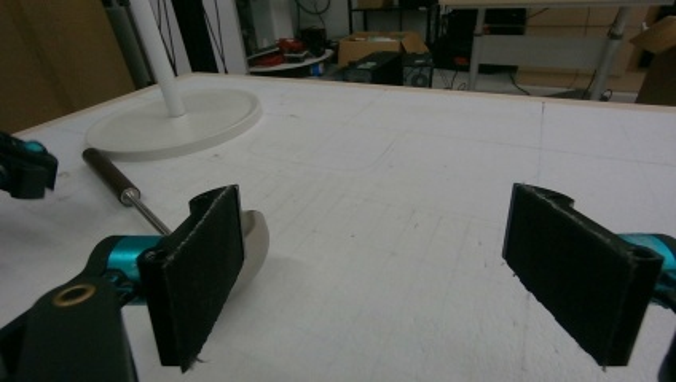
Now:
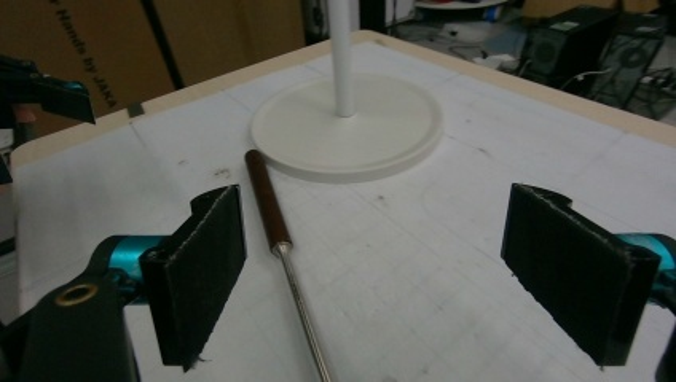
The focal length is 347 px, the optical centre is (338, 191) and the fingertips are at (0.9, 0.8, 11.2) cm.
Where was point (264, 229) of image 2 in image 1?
[111, 190]
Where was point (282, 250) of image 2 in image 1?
[130, 195]
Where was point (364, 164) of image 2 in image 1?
[197, 138]
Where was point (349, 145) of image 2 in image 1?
[183, 131]
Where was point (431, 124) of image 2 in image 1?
[251, 107]
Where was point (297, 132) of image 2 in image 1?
[134, 133]
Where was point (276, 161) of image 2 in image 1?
[117, 152]
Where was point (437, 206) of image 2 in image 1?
[261, 149]
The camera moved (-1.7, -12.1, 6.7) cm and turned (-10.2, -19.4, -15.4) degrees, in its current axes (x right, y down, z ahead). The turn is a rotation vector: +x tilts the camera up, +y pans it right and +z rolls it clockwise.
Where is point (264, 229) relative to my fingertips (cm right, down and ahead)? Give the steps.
Match in image 1: (111, 190)
Lens distortion: small
With the camera's turn undone = (111, 190) rotated by (10.2, 19.4, 15.4) degrees = (263, 93)
Parallax in y = 93 − 229 = -136 px
Pixels from centre = 93 − 191 = -98 px
Depth = (focal length × move down − pixels from centre × move ahead) / parallax = (347 × (-12.1) − (-98) × 6.7) / (-136) = (-4198.7 − (-656.6)) / (-136) = -3542.1 / (-136) = 26.0 cm
Right of the camera = (x − centre x) × depth / focal length = (264 − 338) × 26.0 / 347 = -5.5 cm
Down from the camera = (y − centre y) × depth / focal length = (229 − 191) × 26.0 / 347 = 2.8 cm
Offset = (right, down, depth) − fingertips = (-5.5, 2.8, 26.0) − (0.9, 0.8, 11.2) = (-6.4, 2.0, 14.8) cm
If I closed now, would that point be between the fingertips? no
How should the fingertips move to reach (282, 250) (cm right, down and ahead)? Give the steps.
Match in image 1: (130, 195)
Lens distortion: small
With the camera's turn undone = (130, 195) rotated by (10.2, 19.4, 15.4) degrees = (276, 101)
Parallax in y = 101 − 250 = -149 px
Pixels from centre = 101 − 191 = -90 px
Depth = (focal length × move down − pixels from centre × move ahead) / parallax = (347 × (-12.1) − (-90) × 6.7) / (-149) = (-4198.7 − (-603)) / (-149) = -3595.7 / (-149) = 24.1 cm
Right of the camera = (x − centre x) × depth / focal length = (282 − 338) × 24.1 / 347 = -3.9 cm
Down from the camera = (y − centre y) × depth / focal length = (250 − 191) × 24.1 / 347 = 4.1 cm
Offset = (right, down, depth) − fingertips = (-3.9, 4.1, 24.1) − (0.9, 0.8, 11.2) = (-4.8, 3.3, 12.9) cm
If I closed now, would that point be between the fingertips? no
